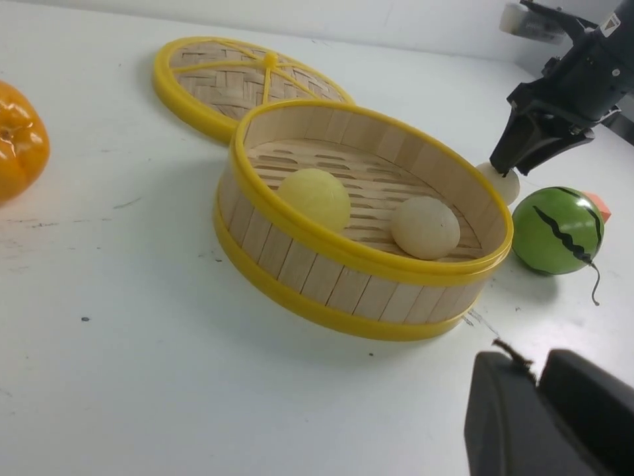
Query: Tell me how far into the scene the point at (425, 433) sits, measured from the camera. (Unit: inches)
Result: 13.8
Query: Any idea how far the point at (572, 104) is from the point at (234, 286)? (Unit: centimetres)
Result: 32.0
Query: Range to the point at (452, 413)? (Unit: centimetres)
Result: 37.0
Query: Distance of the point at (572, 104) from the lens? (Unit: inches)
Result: 19.8
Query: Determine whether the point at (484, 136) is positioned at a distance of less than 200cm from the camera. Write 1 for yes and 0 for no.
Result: 1
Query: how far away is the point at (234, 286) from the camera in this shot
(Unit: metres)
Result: 0.394
